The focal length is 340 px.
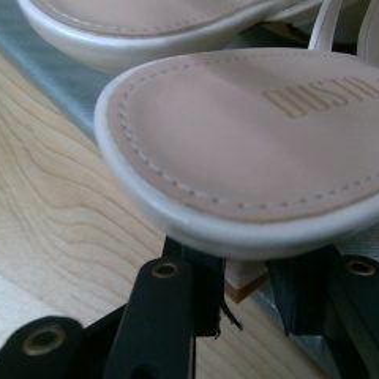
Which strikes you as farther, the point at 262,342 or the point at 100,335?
the point at 262,342

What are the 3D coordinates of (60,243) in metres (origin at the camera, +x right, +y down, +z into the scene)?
(-0.051, 0.022, 0.141)

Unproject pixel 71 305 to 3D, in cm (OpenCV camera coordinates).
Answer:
(-4.3, 4.3, 13.0)

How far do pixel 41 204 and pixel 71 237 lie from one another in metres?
0.022

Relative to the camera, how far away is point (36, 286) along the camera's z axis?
0.134 meters

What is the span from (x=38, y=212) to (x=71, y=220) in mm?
15

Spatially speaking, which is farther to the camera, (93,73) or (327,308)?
(93,73)

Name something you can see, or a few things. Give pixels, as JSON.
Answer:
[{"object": "beige insole", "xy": [288, 135]}]

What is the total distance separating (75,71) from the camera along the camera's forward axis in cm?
17.6

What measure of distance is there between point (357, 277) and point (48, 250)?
11.7cm

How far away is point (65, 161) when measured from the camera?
0.158m

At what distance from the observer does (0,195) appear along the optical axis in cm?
15.4

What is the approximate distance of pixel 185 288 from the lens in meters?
0.065

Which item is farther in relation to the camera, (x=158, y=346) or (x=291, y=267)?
(x=291, y=267)

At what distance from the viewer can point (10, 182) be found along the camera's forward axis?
0.513 feet

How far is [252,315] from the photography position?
121 millimetres

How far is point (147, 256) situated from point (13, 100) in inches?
4.33

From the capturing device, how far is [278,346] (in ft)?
0.379
